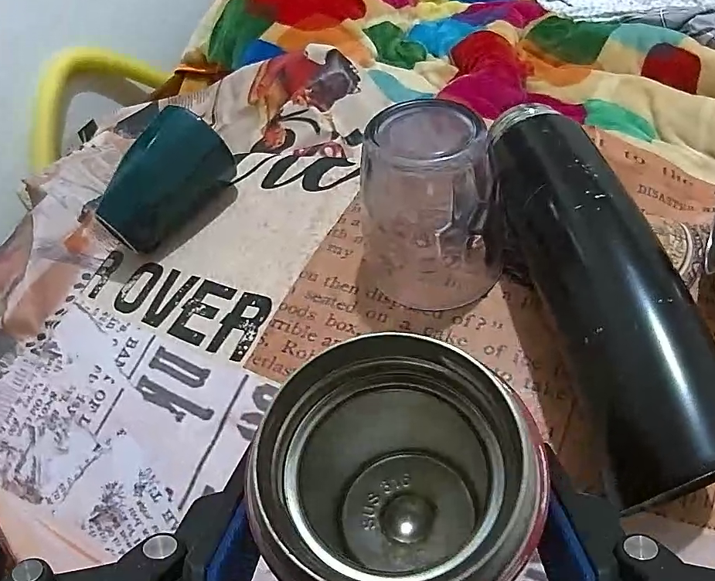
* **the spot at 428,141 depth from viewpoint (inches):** 7.5
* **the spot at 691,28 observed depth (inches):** 19.4
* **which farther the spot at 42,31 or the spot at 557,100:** spot at 42,31
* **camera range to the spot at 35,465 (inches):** 8.8
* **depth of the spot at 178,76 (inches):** 30.4
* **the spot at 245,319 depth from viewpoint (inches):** 10.1
